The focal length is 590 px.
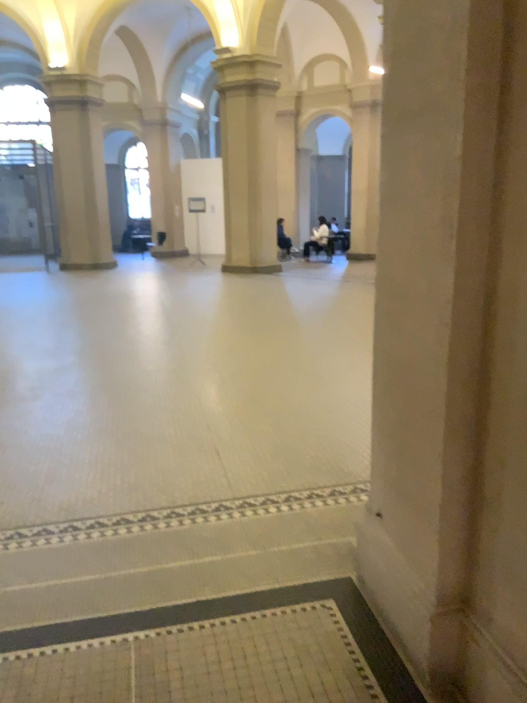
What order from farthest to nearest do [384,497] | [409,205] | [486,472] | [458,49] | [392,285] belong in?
[384,497]
[392,285]
[409,205]
[486,472]
[458,49]

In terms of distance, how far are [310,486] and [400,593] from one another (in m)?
1.27

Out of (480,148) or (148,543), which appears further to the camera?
(148,543)

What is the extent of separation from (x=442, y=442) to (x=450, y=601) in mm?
537

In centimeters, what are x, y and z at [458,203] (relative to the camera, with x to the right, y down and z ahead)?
(53, -38, 159)

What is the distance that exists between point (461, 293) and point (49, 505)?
243 centimetres

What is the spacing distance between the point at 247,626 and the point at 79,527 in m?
1.10

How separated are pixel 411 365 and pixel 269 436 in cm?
218

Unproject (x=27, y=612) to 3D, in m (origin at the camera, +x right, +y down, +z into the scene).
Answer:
(-0.90, 1.03, 2.26)

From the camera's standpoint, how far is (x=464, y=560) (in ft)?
6.06

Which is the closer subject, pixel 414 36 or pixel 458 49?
pixel 458 49

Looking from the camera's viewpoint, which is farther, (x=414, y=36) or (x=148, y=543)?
(x=148, y=543)

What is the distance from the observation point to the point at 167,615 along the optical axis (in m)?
2.24

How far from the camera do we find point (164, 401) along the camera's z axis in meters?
4.71

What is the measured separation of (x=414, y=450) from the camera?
76.5 inches

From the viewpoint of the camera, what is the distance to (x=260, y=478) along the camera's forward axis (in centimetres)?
338

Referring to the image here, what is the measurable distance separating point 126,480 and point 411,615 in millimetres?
1914

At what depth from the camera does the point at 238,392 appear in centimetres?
487

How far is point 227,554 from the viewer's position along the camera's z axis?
2641 mm

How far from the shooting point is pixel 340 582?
2430 millimetres

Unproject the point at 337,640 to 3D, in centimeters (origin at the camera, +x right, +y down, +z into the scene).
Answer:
(27, 105, 209)

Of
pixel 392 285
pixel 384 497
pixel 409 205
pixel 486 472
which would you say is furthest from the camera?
pixel 384 497

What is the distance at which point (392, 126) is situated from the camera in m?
1.90
